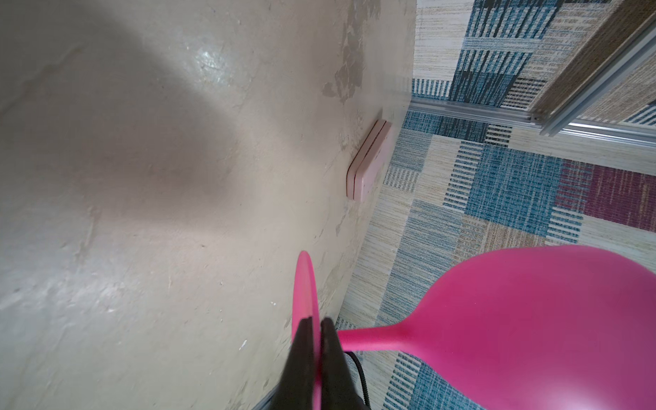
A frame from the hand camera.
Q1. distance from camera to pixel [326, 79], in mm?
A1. 237 mm

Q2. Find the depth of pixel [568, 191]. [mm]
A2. 650 mm

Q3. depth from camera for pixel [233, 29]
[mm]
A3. 127 mm

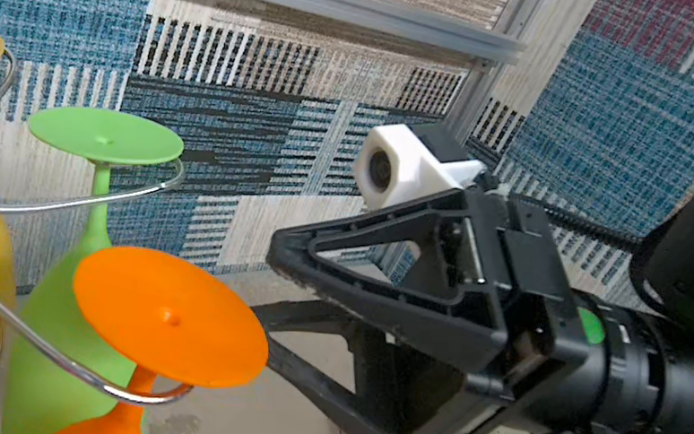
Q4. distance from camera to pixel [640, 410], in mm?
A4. 251 mm

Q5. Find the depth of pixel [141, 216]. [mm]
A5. 691 mm

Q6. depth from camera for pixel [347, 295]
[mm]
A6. 218 mm

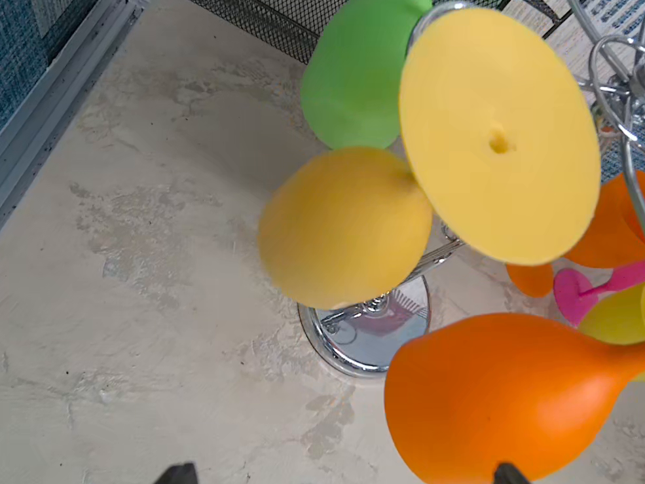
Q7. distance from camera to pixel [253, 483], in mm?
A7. 378 mm

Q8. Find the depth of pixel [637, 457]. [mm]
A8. 509 mm

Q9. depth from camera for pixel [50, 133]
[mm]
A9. 446 mm

